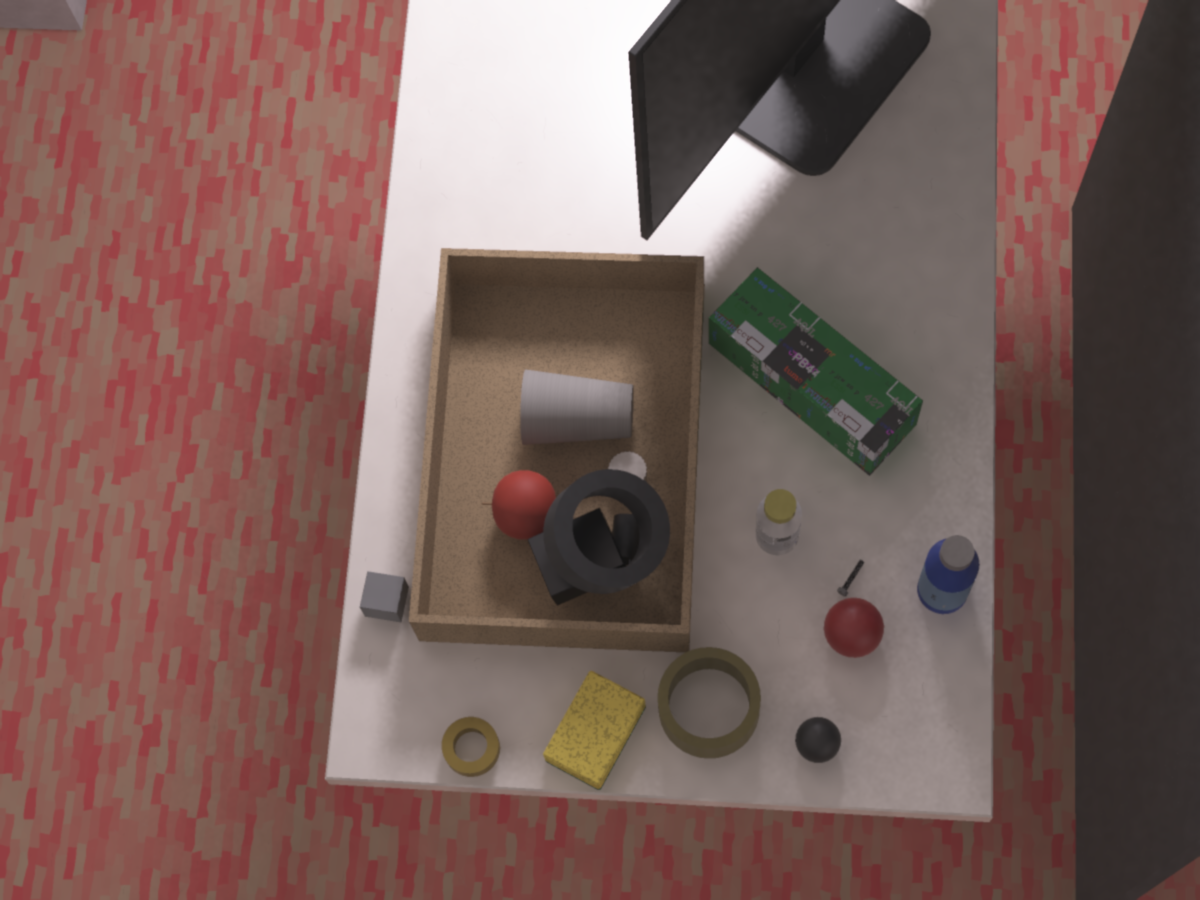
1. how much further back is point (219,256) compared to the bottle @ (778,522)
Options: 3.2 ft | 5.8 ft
3.2 ft
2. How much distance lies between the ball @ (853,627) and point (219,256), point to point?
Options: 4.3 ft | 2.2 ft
4.3 ft
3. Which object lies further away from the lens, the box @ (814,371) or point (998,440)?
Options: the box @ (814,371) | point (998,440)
point (998,440)
